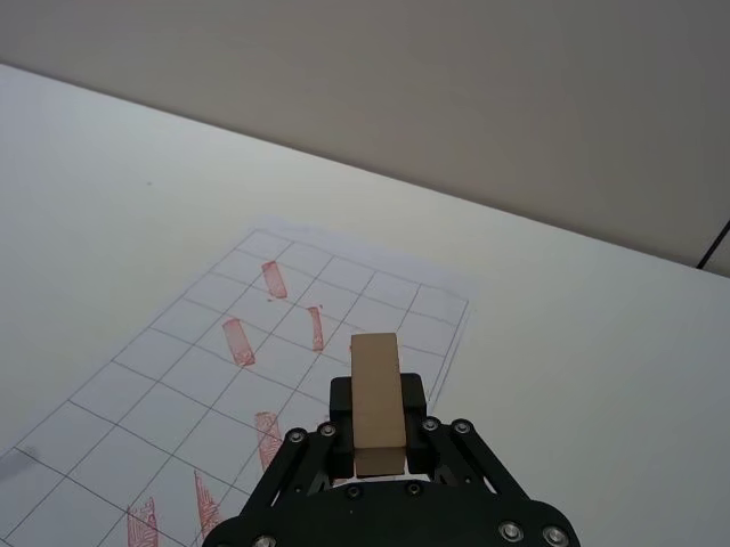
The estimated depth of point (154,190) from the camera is 41.5 cm.
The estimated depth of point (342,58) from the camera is 40.9 cm.
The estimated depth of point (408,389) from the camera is 15.9 cm.
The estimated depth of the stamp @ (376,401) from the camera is 15.5 cm.
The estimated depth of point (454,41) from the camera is 35.7 cm.
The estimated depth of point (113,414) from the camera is 26.2 cm.
